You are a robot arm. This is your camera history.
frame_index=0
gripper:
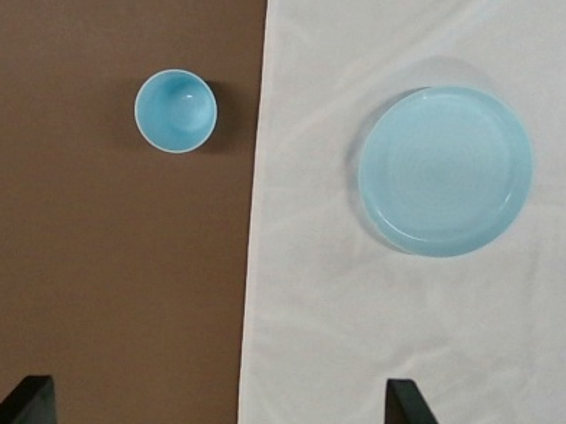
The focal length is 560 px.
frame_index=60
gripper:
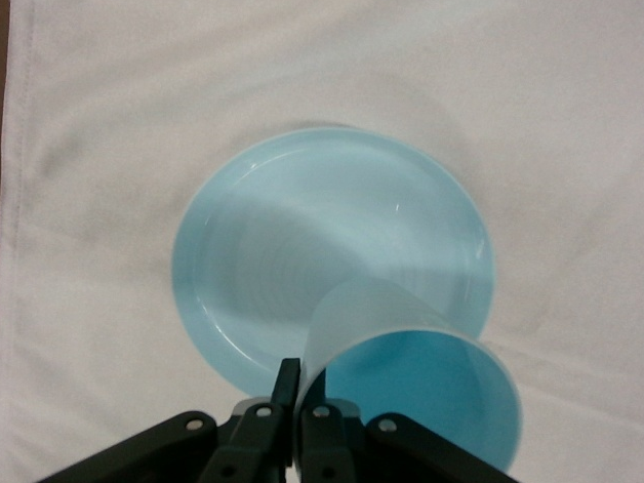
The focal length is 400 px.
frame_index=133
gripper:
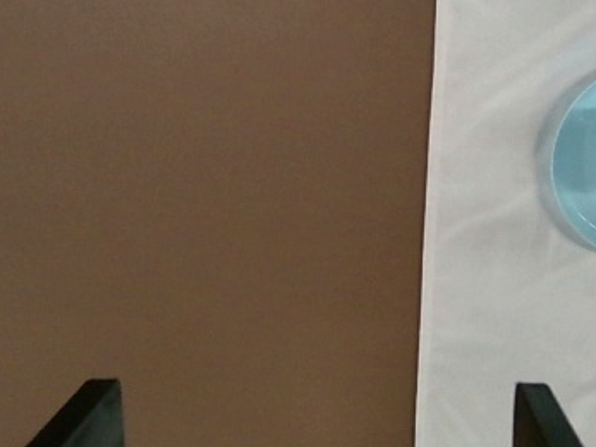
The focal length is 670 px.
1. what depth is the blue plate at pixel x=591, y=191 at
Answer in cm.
59.4 cm.
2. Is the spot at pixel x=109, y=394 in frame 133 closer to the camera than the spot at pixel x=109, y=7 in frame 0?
Yes.
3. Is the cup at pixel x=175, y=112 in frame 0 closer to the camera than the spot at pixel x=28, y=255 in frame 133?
Yes.
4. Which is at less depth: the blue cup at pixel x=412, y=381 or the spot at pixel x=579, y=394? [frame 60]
The blue cup at pixel x=412, y=381.
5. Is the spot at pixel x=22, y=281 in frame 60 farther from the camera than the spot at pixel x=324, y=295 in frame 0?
No.
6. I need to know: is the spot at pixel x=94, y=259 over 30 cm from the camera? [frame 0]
Yes.
